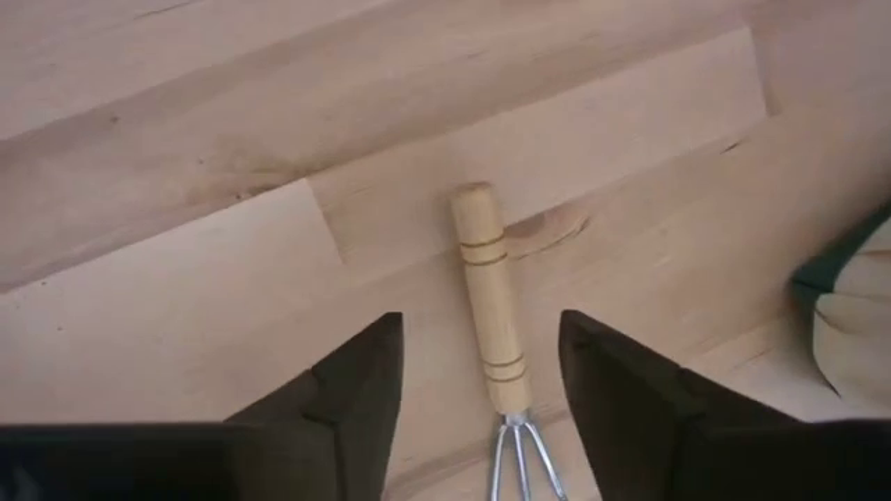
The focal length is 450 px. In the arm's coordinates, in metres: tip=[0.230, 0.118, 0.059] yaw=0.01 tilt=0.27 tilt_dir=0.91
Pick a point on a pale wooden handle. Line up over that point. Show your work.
Pale wooden handle: at (475, 209)
Where the gripper would land: (438, 274)
Offset right in the picture ≈ 0.010 m
Offset up in the picture ≈ 0.026 m
Picture right, in the arm's axes = (cos(yaw), sin(yaw)) = (cos(0.01), sin(0.01)) = (1.000, 0.010)
Picture up, in the arm's axes = (-sin(yaw), cos(yaw)) = (-0.010, 1.000)
Move = offset right * picture right + offset up * picture up = 0.010 * (1.000, 0.010) + 0.026 * (-0.010, 1.000) = (0.010, 0.026) m
Goal = tip + move = (0.230, 0.118) + (0.010, 0.026) = (0.240, 0.144) m
Length of the move = sqrt(0.010^2 + 0.026^2) = 0.028 m
Lined up before the move (within 0.02 m)? 0.028 >= 0.02, so no
